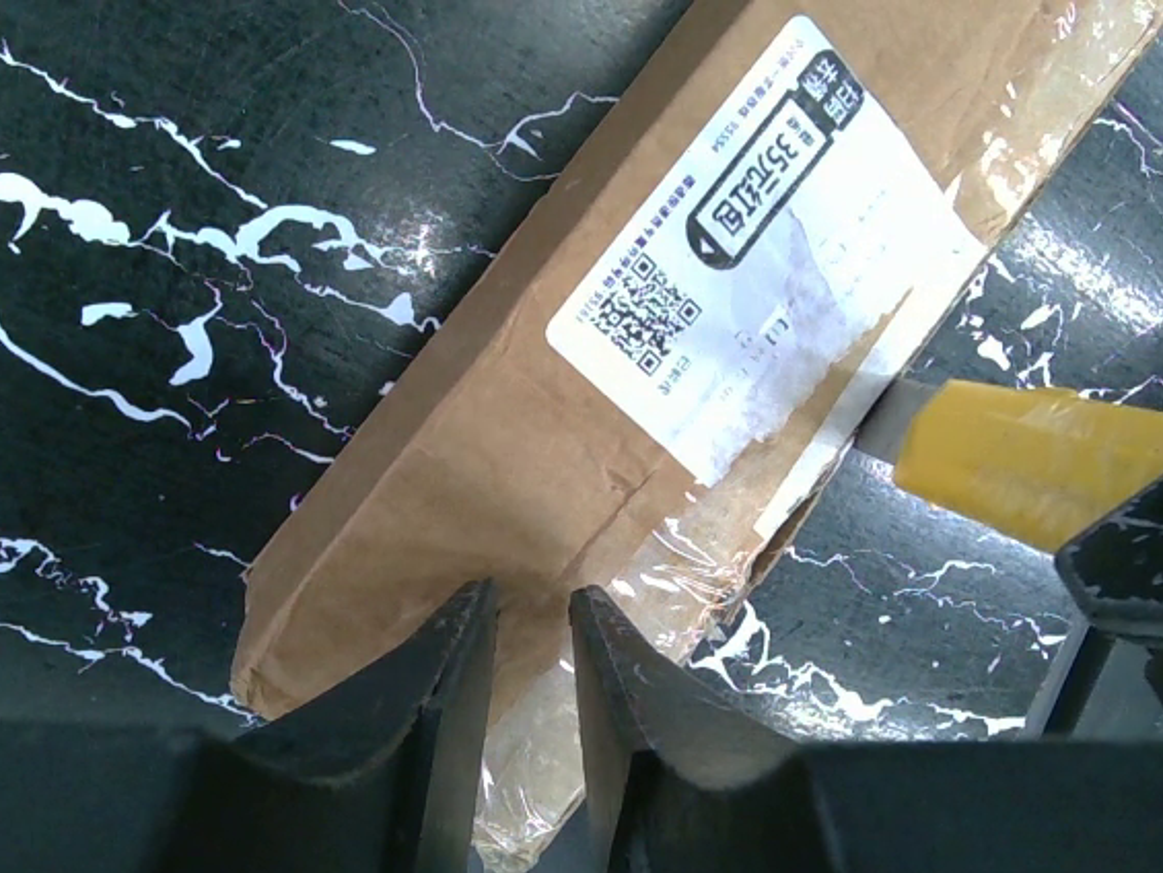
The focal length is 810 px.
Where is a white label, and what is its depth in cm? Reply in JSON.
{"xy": [801, 217], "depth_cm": 14.9}
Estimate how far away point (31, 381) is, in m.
0.181
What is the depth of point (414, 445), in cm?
13.8
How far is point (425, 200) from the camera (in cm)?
19.8
